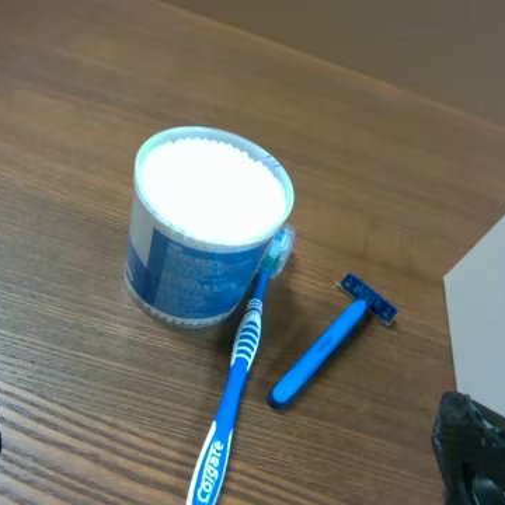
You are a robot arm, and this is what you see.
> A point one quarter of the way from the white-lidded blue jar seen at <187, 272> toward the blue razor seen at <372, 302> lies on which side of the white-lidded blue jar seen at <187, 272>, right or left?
Right
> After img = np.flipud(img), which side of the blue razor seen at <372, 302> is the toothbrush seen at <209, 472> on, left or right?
Left
